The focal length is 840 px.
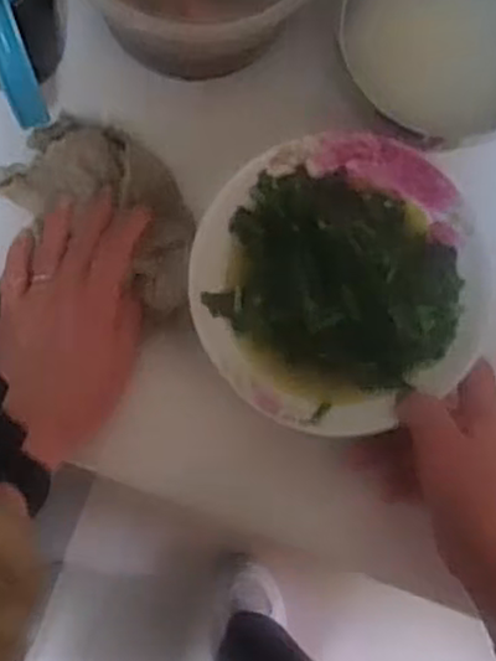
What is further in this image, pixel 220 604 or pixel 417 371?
pixel 220 604

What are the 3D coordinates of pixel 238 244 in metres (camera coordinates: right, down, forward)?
(-0.006, -0.052, 0.526)

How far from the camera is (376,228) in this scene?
52.8 cm

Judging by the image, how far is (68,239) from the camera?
0.520 meters

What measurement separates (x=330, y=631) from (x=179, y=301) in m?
0.931

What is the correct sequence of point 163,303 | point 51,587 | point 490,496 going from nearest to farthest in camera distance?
point 490,496, point 163,303, point 51,587

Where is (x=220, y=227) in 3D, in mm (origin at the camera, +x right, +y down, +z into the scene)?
(-18, -62, 527)

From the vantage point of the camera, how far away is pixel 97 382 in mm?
494

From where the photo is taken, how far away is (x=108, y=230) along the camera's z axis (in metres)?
0.515

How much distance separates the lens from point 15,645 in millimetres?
372

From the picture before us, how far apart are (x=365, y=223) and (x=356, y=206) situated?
13mm

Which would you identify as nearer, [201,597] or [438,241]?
[438,241]

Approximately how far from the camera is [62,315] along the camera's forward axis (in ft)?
1.636

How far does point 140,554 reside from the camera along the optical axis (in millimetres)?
1278

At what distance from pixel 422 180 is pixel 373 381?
0.414 ft

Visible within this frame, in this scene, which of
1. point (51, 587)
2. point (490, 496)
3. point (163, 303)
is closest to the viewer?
point (490, 496)

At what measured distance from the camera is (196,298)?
508 millimetres

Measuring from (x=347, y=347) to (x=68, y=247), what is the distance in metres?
0.180

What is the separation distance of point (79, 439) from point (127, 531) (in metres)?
0.826

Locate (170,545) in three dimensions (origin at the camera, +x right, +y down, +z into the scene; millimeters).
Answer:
(-121, 336, 1288)

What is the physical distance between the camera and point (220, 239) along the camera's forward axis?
0.527 metres

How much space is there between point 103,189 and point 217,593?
3.042 ft
